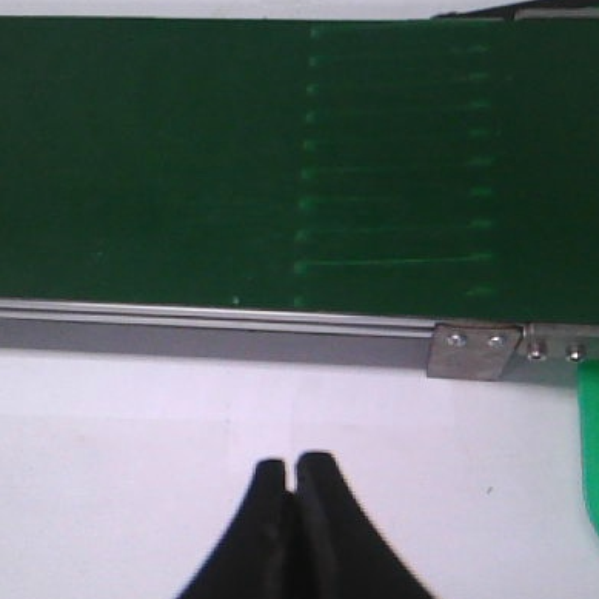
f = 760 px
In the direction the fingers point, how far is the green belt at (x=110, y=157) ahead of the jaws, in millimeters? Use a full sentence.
Along the tool axis, the green belt at (x=110, y=157) sits beyond the tool tip by 241 millimeters.
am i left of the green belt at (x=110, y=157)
No
